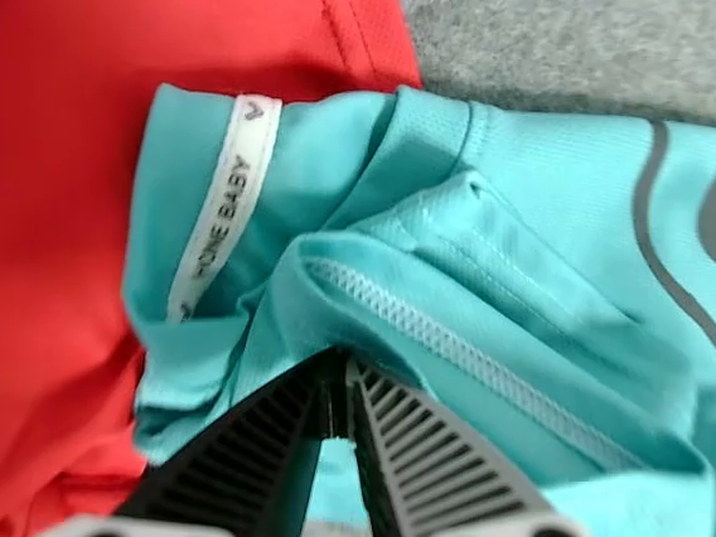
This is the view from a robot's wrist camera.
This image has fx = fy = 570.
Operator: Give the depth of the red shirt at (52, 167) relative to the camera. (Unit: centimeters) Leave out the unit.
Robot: 13.4
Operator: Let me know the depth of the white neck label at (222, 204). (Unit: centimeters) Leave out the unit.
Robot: 13.5
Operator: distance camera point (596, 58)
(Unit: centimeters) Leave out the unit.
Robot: 14.9
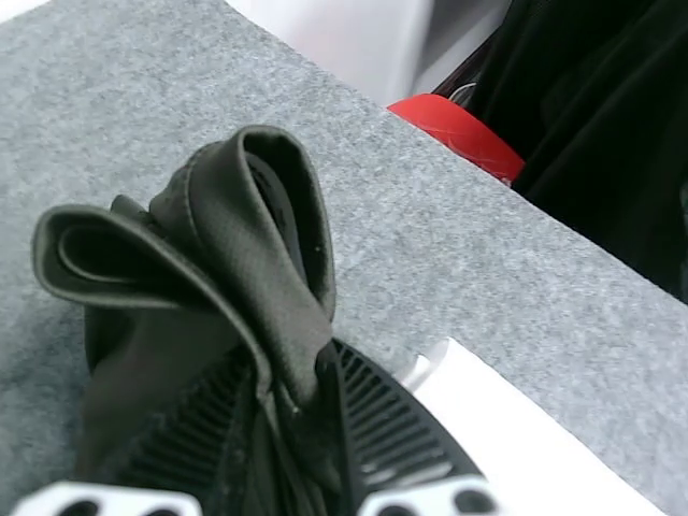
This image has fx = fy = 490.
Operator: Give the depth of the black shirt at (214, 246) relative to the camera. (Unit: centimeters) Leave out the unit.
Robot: 11.9
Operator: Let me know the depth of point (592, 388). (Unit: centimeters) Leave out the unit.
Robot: 26.2
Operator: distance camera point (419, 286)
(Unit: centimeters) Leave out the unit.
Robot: 28.1
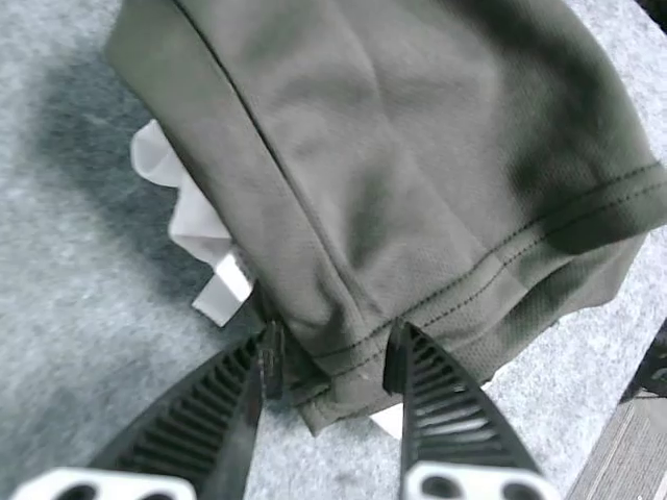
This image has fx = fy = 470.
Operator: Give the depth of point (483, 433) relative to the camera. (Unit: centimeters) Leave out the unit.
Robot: 8.6
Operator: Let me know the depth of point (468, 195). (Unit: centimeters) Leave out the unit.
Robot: 16.9
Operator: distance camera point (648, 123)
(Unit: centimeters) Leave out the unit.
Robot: 25.2
